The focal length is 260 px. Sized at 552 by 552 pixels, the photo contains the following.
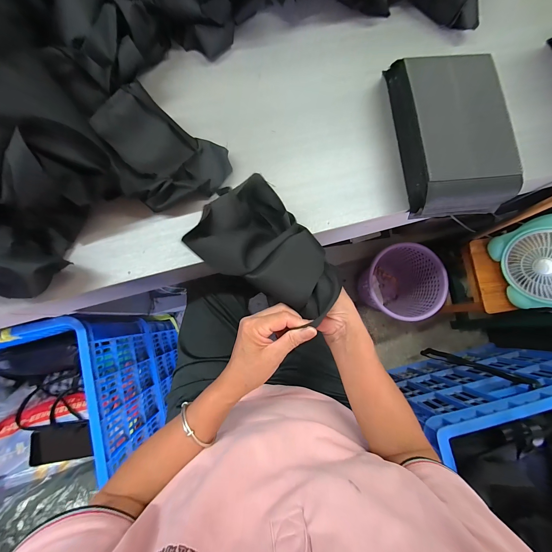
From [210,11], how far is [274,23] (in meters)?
0.13

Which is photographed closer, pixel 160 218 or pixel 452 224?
pixel 160 218

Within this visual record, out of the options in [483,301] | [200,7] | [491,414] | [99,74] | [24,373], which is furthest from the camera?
[483,301]

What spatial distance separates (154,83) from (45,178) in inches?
11.21

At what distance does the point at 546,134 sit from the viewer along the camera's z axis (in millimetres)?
535

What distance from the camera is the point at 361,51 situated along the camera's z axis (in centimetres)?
49.0

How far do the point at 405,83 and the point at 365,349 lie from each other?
43.2 centimetres

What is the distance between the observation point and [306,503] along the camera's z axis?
23.6 centimetres

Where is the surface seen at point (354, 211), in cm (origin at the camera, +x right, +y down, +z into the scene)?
(13.8, -11.4, 45.5)

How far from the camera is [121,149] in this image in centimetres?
38.1

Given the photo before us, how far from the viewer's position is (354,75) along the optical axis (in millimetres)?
488

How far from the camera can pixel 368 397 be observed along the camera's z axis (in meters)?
0.35

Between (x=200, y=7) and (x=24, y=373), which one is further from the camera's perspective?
(x=24, y=373)

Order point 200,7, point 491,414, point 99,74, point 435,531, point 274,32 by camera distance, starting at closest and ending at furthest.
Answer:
point 435,531
point 99,74
point 200,7
point 274,32
point 491,414

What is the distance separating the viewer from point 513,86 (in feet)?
1.85

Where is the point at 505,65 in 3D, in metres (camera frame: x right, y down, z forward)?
(0.502, -0.461, 0.566)

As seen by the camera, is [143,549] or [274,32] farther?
[274,32]

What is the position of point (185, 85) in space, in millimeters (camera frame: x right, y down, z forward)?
(-164, -345, 468)

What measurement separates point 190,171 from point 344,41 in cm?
39.5

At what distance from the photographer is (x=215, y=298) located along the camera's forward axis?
551 millimetres

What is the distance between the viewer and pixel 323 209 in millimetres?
457

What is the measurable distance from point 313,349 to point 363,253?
2.081ft

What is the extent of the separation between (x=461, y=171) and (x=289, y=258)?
12.52 inches
